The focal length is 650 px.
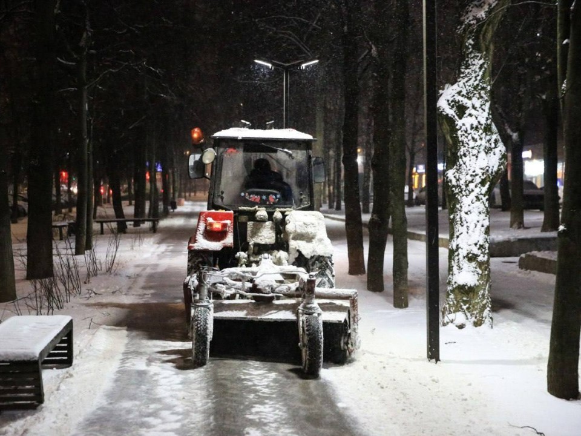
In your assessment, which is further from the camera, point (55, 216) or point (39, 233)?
point (55, 216)

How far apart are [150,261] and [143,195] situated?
1688 cm

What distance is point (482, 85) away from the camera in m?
9.23

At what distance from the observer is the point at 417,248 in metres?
21.6

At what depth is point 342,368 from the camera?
7.24m

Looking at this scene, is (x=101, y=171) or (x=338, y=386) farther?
(x=101, y=171)

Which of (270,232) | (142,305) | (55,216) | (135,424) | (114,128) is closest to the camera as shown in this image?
(135,424)

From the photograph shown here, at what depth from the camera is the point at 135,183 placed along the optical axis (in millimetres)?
43219

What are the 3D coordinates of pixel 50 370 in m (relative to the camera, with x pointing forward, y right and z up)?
(6.98, -2.57, -1.63)

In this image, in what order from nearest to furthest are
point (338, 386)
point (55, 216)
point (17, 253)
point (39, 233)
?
point (338, 386) → point (39, 233) → point (17, 253) → point (55, 216)

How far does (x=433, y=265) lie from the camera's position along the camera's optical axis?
24.3ft

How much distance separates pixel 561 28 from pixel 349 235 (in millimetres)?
9019

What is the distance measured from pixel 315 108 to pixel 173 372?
23.6 m

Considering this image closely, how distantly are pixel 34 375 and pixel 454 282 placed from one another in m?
5.76

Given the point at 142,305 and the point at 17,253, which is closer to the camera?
the point at 142,305

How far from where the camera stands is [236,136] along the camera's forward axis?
949 centimetres

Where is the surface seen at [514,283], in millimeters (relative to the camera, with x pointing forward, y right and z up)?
(14000, 4805, -1398)

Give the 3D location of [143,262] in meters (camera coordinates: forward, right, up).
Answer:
(18.03, -4.08, -1.23)

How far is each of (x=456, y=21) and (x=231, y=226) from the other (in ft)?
15.3

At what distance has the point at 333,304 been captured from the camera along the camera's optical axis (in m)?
7.50

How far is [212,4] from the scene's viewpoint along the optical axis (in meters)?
22.0

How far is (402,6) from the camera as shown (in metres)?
11.1

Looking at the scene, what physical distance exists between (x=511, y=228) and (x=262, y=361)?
61.6ft
